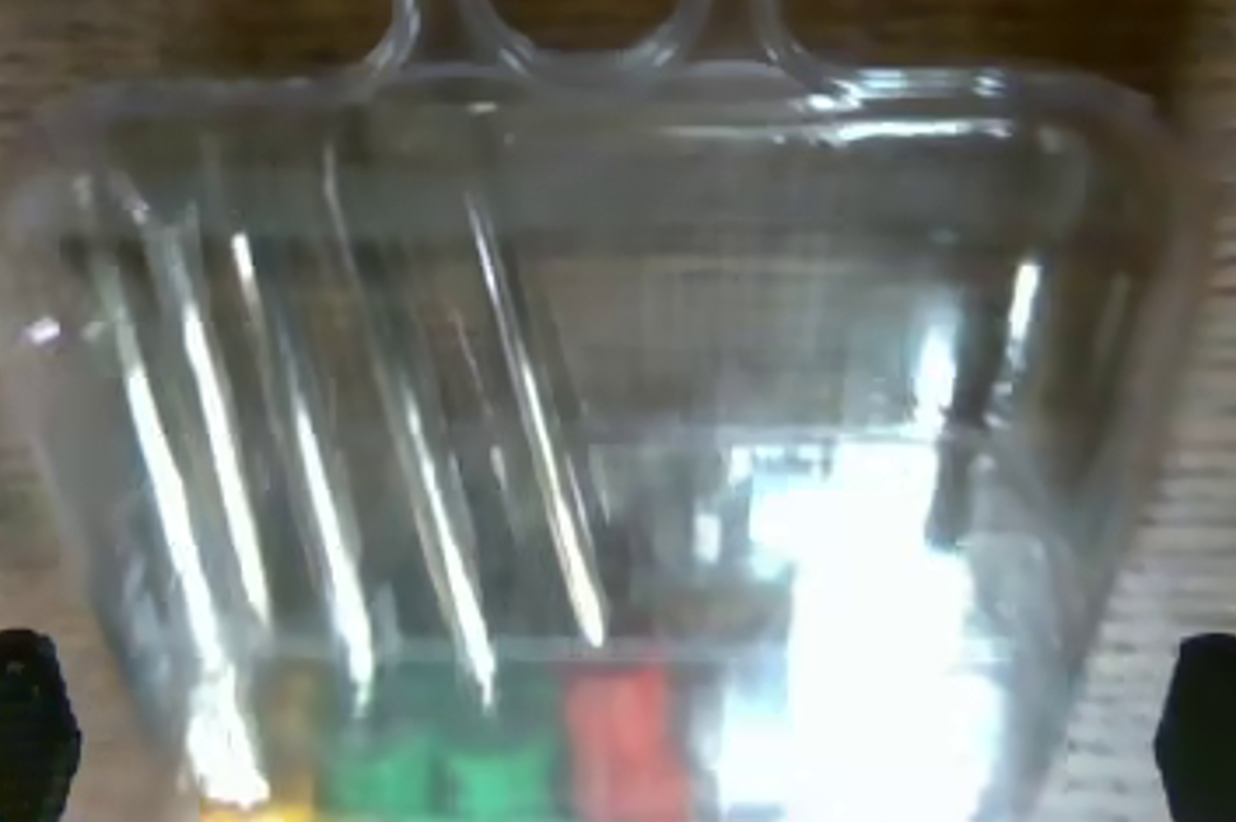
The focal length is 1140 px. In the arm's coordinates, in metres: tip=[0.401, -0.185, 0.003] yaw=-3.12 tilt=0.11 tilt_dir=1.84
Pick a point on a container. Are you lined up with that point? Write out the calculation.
Container: pixel (593, 379)
Where the gripper would land: (605, 610)
Offset right in the image ≈ -0.001 m
Offset up in the image ≈ 0.024 m
Image right, in the arm's axes = (cos(yaw), sin(yaw)) = (cos(-3.12), sin(-3.12)) = (-1.000, -0.022)
Image up, in the arm's axes = (-sin(yaw), cos(yaw)) = (0.022, -1.000)
Move = offset right * image right + offset up * image up = -0.001 * (-1.000, -0.022) + 0.024 * (0.022, -1.000) = (0.002, -0.024) m
Target = tip + move = (0.401, -0.185) + (0.002, -0.024) = (0.403, -0.209) m
Distance to move = sqrt(0.002^2 + (-0.024)^2) = 0.024 m
Lined up (within 0.02 m)? 0.024 >= 0.02, so no
